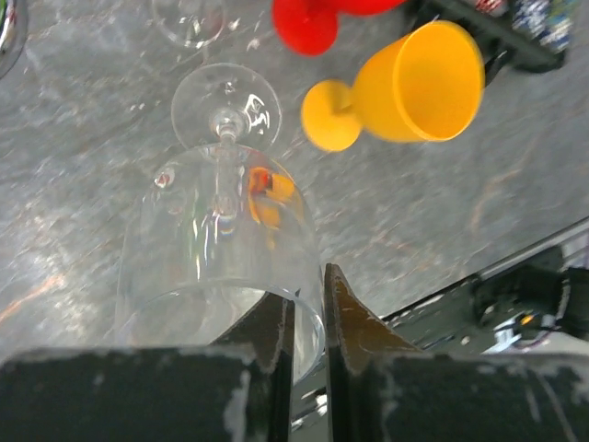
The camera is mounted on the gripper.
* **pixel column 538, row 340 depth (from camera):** 59.4cm
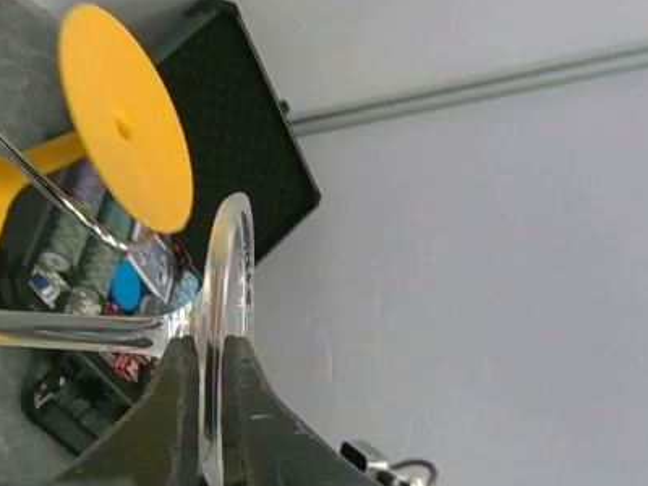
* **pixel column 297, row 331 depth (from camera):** 101.7cm
